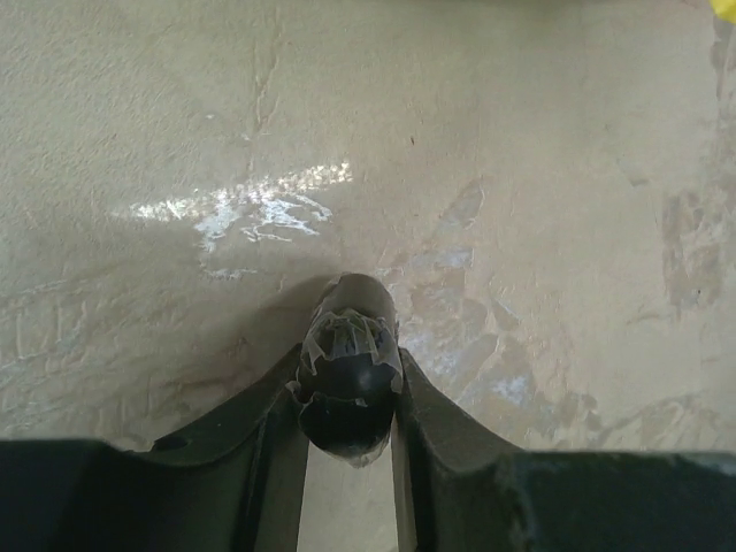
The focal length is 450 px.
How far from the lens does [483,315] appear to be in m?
0.200

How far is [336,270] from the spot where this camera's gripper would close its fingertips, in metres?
0.032

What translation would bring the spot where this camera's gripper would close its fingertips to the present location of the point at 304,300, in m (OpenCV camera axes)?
(-0.017, -0.017, 0.010)

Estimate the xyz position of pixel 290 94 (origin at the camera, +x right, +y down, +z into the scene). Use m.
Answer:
(-0.029, -0.063, 0.152)

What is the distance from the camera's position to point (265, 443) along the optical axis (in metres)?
0.074

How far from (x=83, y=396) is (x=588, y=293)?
226mm

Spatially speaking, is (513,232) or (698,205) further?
(698,205)

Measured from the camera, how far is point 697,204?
288mm

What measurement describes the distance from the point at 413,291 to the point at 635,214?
0.158 metres

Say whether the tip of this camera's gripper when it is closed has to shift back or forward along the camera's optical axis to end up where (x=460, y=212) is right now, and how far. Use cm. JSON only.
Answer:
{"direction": "forward", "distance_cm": 4.3}

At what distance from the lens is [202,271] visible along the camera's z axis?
14.1 centimetres

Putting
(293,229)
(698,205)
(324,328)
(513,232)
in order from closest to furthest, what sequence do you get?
(324,328) < (293,229) < (513,232) < (698,205)

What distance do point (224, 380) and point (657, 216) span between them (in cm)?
25.8

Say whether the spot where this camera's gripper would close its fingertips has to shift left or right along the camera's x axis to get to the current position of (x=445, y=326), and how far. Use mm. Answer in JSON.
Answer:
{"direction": "right", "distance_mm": 38}

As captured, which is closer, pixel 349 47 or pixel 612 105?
pixel 349 47

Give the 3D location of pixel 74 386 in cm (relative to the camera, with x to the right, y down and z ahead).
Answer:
(-8.5, 3.0, 12.6)

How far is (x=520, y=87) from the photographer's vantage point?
0.670 ft

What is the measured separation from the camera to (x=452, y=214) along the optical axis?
18.9 cm

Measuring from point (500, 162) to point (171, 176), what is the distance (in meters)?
0.137

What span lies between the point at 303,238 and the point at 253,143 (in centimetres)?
3.5

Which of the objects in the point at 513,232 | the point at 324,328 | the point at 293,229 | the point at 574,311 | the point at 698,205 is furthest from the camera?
the point at 698,205

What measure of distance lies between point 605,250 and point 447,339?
115mm

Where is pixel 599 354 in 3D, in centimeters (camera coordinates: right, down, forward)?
(12.3, 4.1, 24.4)

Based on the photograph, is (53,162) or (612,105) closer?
(53,162)

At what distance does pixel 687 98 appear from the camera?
10.82 inches

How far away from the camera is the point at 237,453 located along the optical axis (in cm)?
6.2

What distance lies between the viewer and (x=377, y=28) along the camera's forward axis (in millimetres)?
167
